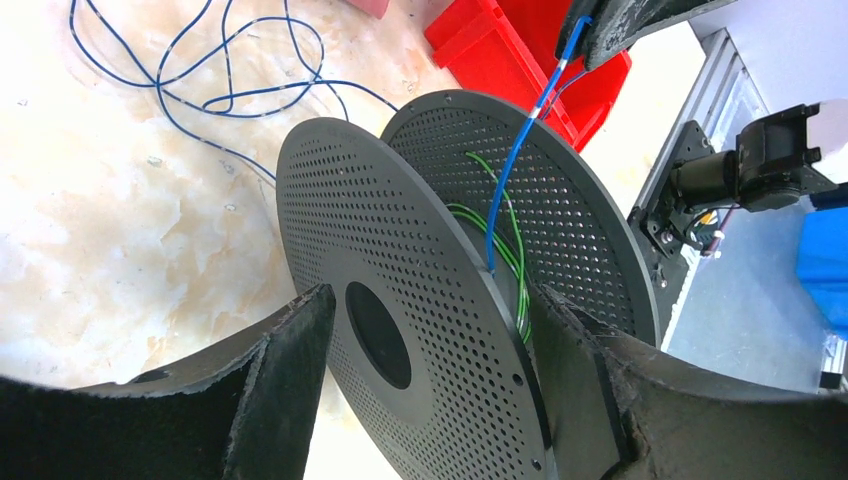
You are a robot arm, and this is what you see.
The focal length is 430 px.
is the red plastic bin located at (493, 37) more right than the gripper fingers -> Yes.
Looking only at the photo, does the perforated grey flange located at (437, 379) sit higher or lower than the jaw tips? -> Lower.
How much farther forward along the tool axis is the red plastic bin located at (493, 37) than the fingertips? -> Roughly 230 millimetres.
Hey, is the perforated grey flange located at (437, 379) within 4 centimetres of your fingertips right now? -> Yes.
